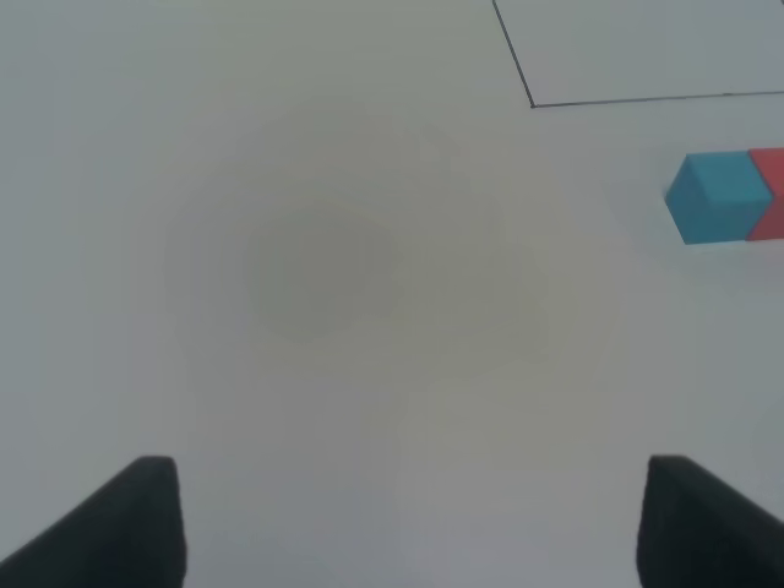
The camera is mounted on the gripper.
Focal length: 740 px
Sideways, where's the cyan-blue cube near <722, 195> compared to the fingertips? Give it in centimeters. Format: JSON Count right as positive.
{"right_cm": 18.7}
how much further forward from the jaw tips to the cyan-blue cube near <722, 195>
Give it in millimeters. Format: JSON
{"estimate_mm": 323}
